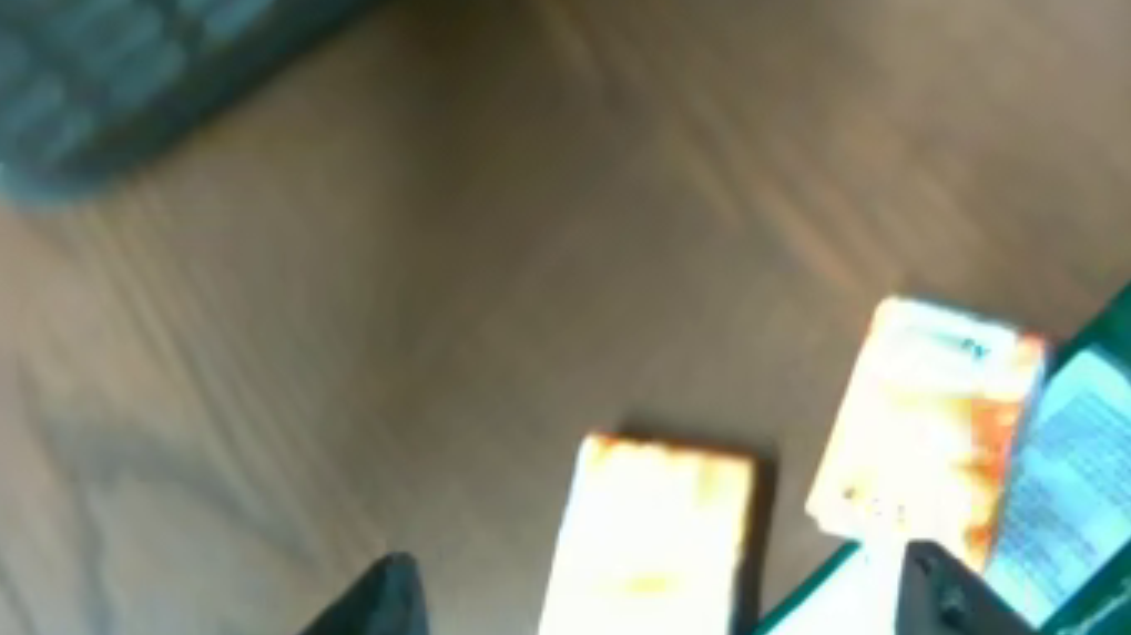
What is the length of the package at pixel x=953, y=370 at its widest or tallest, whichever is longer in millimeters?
73 millimeters

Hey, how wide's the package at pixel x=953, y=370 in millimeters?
51 millimeters

